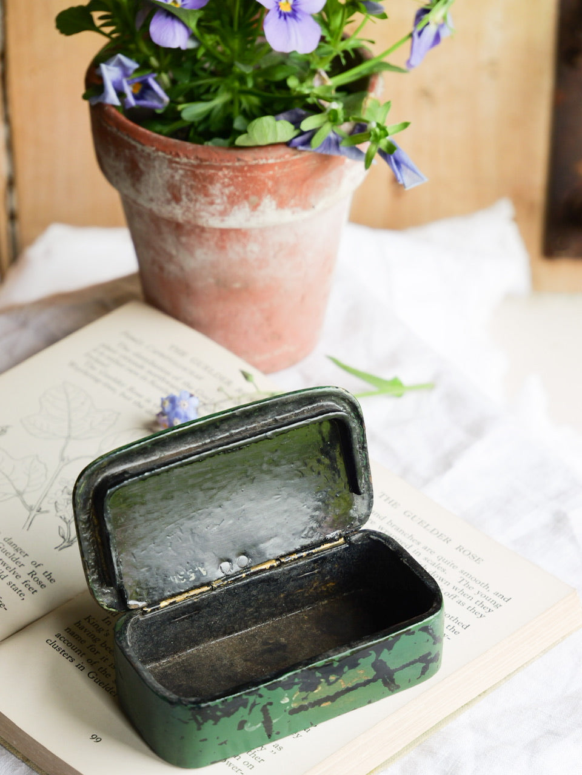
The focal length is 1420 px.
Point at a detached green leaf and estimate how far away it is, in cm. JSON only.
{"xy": [380, 382], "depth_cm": 48.3}
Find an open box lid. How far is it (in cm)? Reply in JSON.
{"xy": [222, 497], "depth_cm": 36.5}
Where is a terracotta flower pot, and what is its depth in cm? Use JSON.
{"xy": [230, 233], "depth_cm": 44.4}
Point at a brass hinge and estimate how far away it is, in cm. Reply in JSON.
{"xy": [244, 575], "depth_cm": 36.8}
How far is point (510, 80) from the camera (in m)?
0.643
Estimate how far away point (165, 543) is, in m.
0.360
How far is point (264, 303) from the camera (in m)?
0.472
